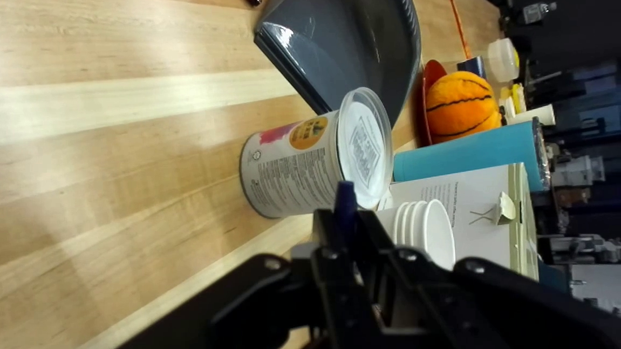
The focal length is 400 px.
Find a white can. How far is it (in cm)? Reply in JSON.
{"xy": [329, 149], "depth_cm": 25.8}
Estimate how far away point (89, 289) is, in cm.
20.9
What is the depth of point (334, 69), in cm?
43.9
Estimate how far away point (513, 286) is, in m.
0.110
